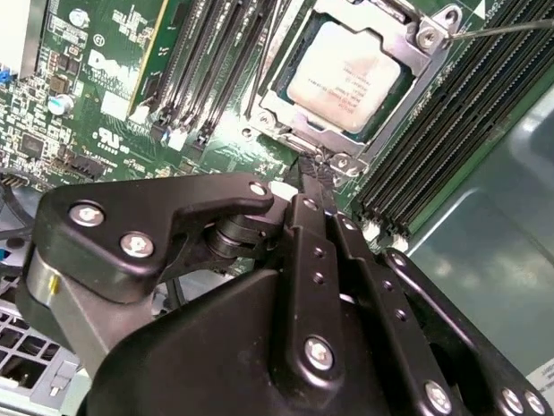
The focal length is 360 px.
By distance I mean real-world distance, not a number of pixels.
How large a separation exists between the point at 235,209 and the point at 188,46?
4.01 inches

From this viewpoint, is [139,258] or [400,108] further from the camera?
[400,108]

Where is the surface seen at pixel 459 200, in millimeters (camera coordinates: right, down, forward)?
(102, -4, 197)

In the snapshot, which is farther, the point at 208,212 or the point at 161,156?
the point at 161,156

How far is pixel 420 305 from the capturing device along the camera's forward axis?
0.346 ft

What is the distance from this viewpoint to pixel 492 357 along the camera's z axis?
0.090 meters

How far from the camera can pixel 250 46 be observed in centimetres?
16.5

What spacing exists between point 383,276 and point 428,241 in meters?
0.124

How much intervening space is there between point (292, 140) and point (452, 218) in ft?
0.327

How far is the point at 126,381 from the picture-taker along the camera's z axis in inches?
2.01

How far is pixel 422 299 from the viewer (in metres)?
0.105

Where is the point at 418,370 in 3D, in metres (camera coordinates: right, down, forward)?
(0.028, 0.032, 0.069)

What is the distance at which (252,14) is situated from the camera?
0.518ft

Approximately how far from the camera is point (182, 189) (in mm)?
94

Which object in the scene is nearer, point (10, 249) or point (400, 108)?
point (400, 108)

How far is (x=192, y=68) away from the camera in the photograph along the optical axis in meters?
0.170

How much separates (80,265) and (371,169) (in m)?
0.160

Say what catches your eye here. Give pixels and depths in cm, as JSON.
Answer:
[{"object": "thin metal lever", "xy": [513, 29], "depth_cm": 12.3}, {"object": "cpu cover", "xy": [379, 8], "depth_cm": 15.1}]
